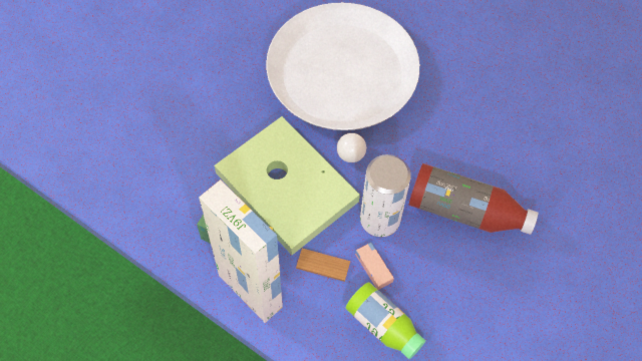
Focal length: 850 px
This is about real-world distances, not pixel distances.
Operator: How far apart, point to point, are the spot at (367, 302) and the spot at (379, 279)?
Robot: 5.2 centimetres
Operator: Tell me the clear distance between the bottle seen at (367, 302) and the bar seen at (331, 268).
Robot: 2.9 centimetres
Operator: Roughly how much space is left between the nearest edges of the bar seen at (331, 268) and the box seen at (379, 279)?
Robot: 1.1 centimetres
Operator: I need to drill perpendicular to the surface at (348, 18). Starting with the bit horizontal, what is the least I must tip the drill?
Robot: 52 degrees
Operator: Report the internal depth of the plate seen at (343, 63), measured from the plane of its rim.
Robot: 2.3 centimetres
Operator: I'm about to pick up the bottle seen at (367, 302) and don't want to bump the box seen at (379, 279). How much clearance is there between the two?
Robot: 0.8 centimetres
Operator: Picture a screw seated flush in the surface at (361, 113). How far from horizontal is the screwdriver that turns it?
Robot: 90 degrees
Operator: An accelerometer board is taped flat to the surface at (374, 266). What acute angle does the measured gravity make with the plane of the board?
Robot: 89 degrees
